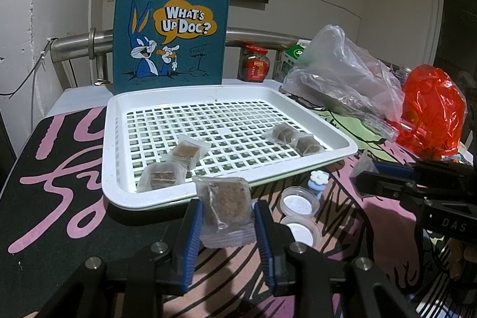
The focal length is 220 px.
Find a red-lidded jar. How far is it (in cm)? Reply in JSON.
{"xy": [254, 63], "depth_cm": 57.7}
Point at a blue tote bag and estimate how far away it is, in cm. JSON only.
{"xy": [170, 22], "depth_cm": 41.6}
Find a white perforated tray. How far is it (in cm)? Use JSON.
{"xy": [232, 118], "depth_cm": 35.3}
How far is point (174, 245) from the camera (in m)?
0.08
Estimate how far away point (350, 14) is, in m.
1.93
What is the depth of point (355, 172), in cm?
16.6
